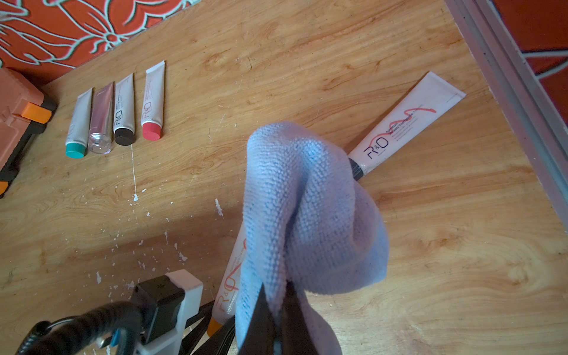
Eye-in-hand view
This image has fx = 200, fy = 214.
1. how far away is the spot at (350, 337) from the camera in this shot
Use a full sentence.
From the lens, the spot at (350, 337) is about 8.8 in away.
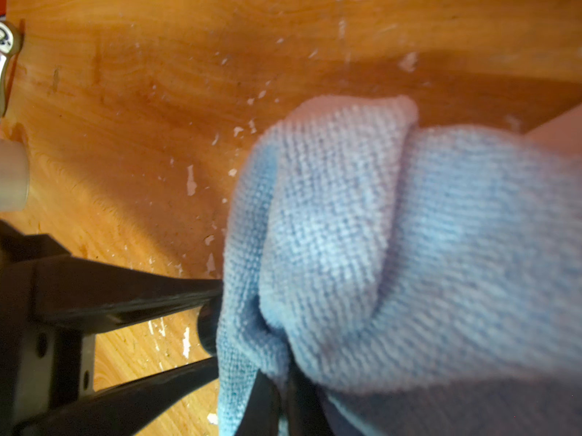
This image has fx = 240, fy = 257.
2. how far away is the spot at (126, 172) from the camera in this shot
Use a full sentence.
From the lens, the spot at (126, 172) is about 8.0 in away.
